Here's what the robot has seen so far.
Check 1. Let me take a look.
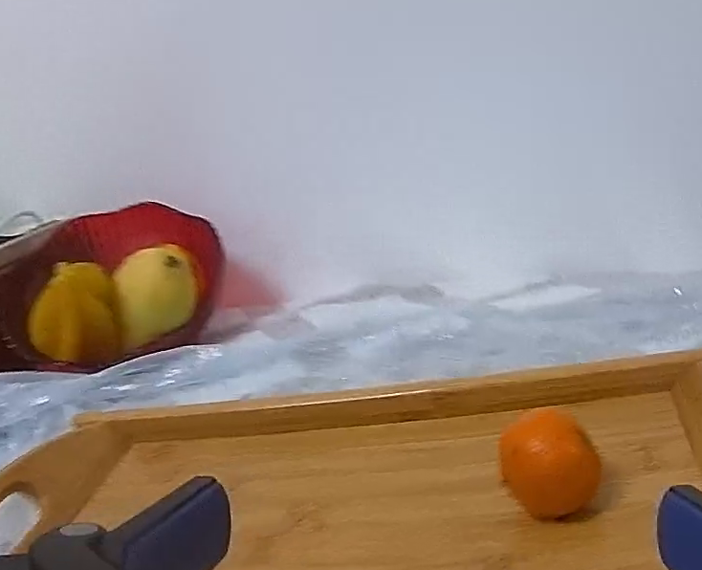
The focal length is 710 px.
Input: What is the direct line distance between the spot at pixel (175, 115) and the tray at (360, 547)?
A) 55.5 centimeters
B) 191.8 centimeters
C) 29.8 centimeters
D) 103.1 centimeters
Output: A) 55.5 centimeters
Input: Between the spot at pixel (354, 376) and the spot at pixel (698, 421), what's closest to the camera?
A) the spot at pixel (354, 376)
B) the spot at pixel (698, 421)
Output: B) the spot at pixel (698, 421)
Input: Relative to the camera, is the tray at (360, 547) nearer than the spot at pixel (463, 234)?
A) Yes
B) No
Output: A) Yes
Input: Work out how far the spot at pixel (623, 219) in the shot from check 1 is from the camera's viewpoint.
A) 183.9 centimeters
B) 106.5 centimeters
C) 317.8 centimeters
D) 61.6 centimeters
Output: D) 61.6 centimeters
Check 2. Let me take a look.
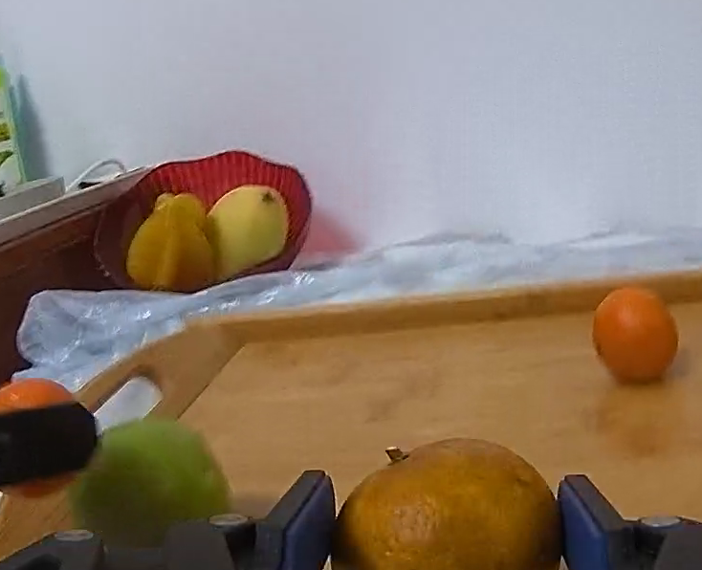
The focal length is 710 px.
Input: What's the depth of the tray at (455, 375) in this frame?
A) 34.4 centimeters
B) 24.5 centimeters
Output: A) 34.4 centimeters
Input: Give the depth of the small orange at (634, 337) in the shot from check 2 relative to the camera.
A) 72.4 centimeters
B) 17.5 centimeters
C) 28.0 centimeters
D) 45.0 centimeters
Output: C) 28.0 centimeters
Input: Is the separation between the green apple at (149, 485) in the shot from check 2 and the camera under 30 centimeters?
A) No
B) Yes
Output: B) Yes
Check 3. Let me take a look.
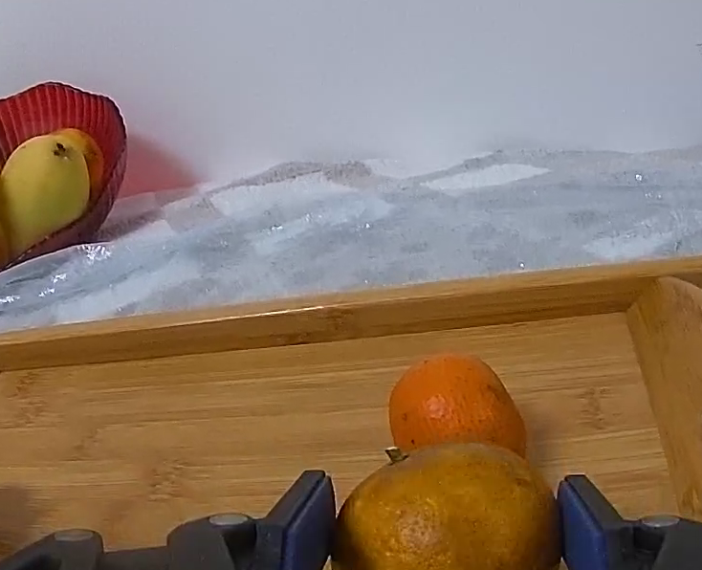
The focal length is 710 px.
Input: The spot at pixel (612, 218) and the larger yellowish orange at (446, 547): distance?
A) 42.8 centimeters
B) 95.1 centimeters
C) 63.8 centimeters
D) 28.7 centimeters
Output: D) 28.7 centimeters
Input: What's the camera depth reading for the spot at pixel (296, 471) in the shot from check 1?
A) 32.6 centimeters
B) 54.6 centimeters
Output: A) 32.6 centimeters
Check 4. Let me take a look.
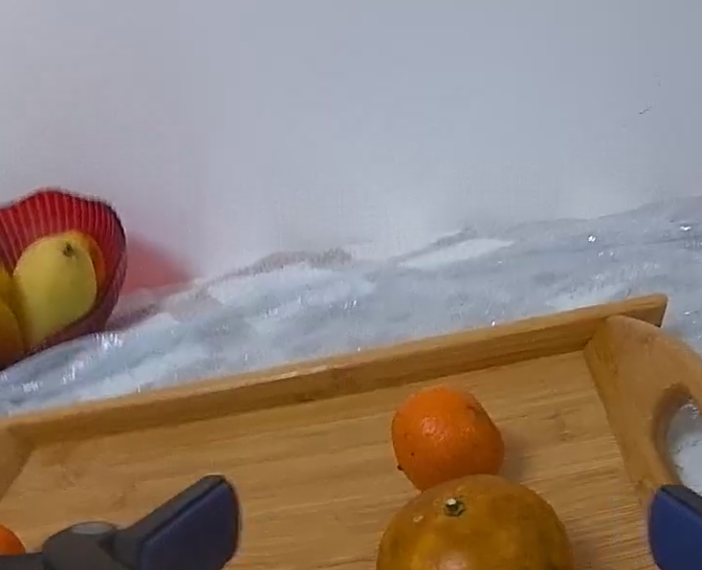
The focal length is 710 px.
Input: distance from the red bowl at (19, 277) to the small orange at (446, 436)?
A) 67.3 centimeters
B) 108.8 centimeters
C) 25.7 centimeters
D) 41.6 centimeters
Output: D) 41.6 centimeters
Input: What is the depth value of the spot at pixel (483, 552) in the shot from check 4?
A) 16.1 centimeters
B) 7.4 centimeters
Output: A) 16.1 centimeters
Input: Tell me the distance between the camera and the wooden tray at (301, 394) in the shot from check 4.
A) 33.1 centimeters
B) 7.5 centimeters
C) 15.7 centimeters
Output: A) 33.1 centimeters
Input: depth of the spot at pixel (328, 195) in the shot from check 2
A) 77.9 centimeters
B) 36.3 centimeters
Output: A) 77.9 centimeters
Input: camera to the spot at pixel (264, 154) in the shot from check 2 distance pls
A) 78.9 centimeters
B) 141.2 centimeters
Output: A) 78.9 centimeters
